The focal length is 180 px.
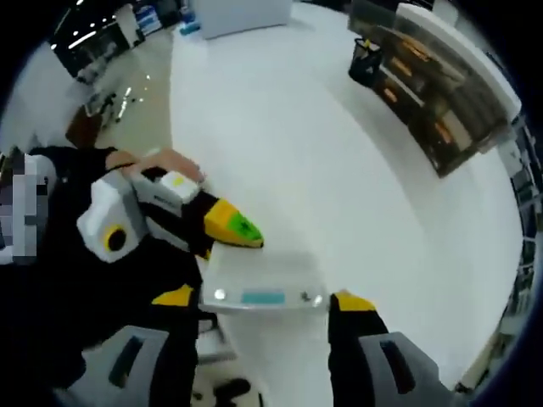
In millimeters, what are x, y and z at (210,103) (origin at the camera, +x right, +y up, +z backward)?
(-105, 199, -283)

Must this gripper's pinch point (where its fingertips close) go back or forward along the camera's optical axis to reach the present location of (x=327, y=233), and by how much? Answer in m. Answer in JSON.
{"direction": "forward", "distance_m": 0.074}

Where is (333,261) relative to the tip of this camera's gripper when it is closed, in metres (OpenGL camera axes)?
(0.065, -0.004, -0.065)

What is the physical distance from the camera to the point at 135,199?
138mm

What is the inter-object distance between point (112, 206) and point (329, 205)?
23.2 cm

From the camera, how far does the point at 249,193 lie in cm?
22.4

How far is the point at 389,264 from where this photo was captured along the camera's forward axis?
182 mm

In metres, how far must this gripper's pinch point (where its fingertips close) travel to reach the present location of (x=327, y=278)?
0.086

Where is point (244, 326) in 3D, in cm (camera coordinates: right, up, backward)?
(-2.6, -13.8, -17.9)

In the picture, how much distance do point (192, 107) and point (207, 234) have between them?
0.971ft

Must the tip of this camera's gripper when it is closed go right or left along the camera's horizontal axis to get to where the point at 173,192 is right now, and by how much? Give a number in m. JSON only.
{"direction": "left", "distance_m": 0.074}

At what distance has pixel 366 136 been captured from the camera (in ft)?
0.777

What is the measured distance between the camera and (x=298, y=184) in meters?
0.222

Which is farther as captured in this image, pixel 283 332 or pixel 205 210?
pixel 283 332

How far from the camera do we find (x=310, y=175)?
22.5cm

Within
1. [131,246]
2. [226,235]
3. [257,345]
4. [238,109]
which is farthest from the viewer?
[238,109]

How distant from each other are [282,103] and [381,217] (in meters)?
0.235

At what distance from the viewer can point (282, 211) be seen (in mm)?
214

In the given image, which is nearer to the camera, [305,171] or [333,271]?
[333,271]

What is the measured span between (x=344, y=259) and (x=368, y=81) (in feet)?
1.177

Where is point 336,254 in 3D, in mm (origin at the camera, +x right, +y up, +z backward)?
(81, -52, -194)

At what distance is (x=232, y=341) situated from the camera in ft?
0.572

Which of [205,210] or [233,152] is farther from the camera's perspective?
[233,152]

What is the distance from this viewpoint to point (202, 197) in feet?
0.375

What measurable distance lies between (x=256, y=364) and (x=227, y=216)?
7.74 inches

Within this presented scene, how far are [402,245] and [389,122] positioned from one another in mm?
219

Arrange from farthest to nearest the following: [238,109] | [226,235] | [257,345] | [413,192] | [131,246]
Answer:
[238,109] > [413,192] > [257,345] > [131,246] > [226,235]
